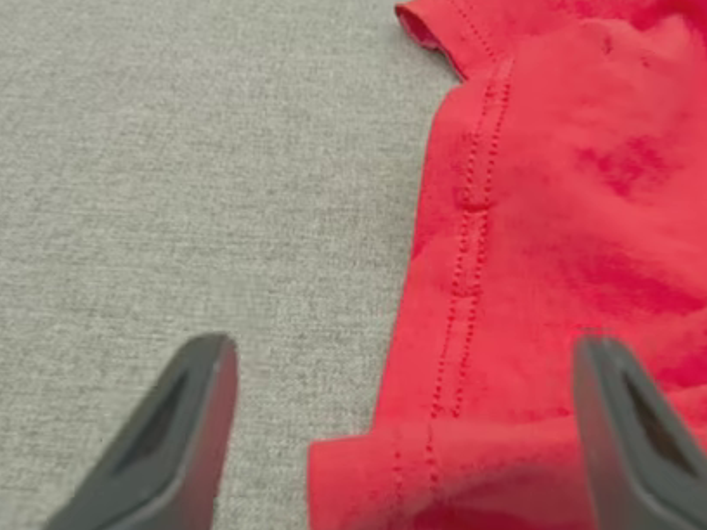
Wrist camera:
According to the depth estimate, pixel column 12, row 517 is sixteen centimetres from the camera.
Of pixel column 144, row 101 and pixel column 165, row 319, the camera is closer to pixel column 165, row 319.
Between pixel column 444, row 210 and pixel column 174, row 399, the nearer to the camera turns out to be pixel column 174, row 399.
